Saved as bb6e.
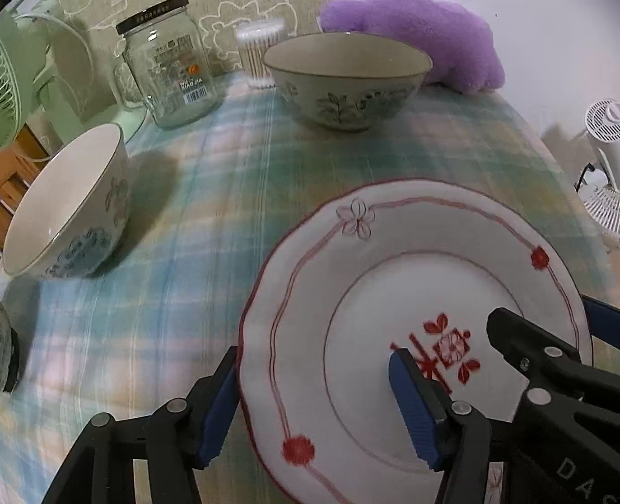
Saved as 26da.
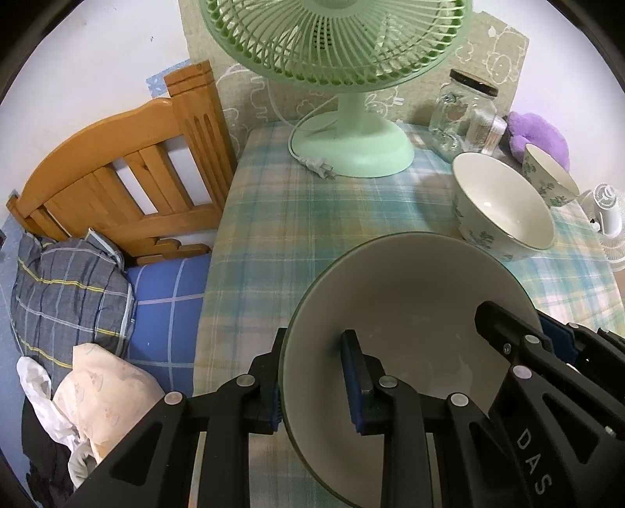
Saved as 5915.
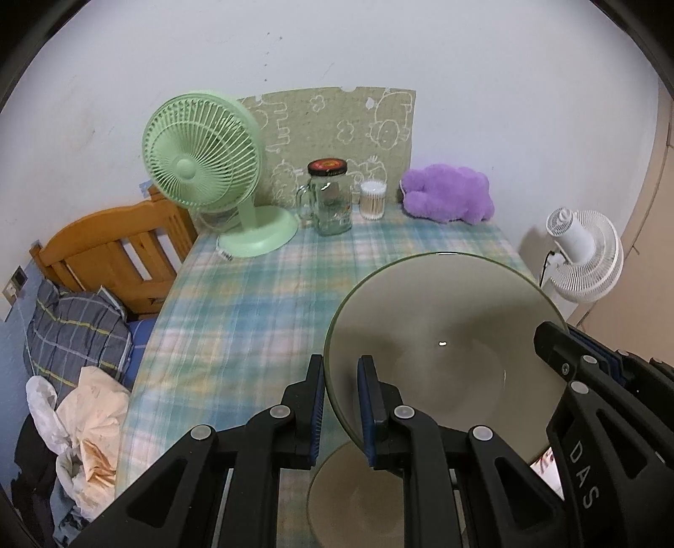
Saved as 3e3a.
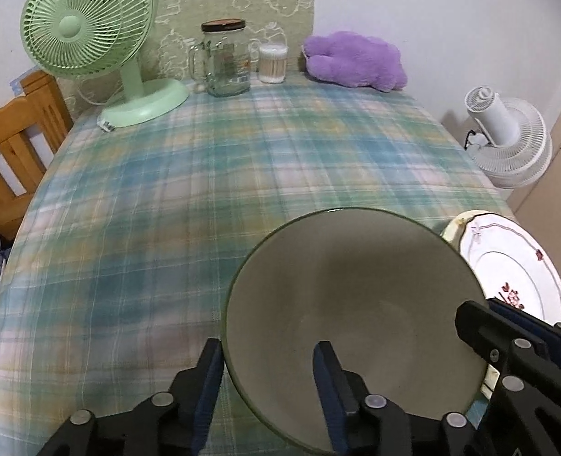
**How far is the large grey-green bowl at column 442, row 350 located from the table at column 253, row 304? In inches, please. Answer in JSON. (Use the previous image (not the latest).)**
{"estimate_in": 12.3}

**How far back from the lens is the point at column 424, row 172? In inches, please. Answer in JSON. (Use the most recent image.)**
{"estimate_in": 13.8}

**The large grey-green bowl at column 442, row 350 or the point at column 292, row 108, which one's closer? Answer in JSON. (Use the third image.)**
{"estimate": "large grey-green bowl at column 442, row 350"}

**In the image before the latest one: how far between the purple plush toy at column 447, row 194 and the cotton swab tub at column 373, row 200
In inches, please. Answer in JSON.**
{"estimate_in": 6.4}

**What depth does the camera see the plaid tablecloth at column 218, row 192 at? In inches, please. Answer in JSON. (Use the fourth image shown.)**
{"estimate_in": 11.6}

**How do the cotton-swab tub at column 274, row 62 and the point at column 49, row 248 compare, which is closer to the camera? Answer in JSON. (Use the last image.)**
{"estimate": "point at column 49, row 248"}

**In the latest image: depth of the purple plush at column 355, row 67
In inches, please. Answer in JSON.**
{"estimate_in": 19.1}

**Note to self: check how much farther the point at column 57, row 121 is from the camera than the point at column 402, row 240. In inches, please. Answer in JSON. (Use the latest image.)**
{"estimate_in": 12.0}

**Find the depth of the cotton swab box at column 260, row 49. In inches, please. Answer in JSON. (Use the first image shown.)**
{"estimate_in": 9.1}

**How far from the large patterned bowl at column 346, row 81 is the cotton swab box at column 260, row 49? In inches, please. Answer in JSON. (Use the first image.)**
{"estimate_in": 6.4}

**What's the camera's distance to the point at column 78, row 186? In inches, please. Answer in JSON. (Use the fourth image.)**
{"estimate_in": 12.0}

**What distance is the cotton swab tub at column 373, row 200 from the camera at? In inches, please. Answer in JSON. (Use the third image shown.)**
{"estimate_in": 19.9}

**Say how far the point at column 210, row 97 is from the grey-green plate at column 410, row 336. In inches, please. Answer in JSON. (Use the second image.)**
{"estimate_in": 15.8}

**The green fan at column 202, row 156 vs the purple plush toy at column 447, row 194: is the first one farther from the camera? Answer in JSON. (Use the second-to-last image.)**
{"estimate": false}

